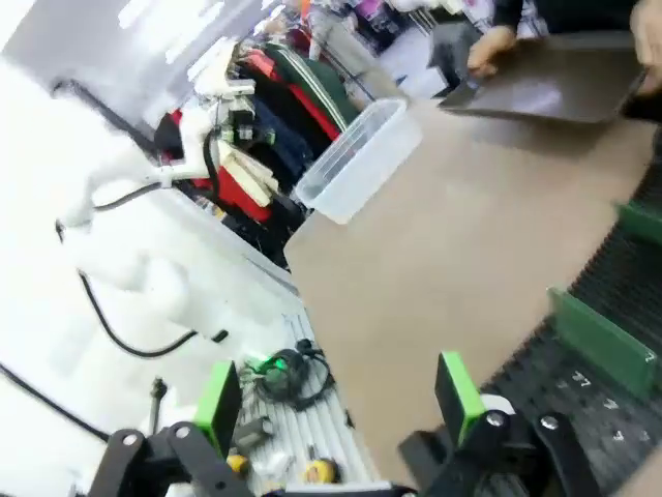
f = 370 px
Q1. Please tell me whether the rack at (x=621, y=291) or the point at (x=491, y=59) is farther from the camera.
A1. point at (x=491, y=59)

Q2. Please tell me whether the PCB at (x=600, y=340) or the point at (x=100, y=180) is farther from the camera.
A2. point at (x=100, y=180)

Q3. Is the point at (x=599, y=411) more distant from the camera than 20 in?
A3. No.

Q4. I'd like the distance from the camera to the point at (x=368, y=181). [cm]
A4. 81.2

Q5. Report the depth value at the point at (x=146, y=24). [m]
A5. 2.837

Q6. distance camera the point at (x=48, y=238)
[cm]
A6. 164.4

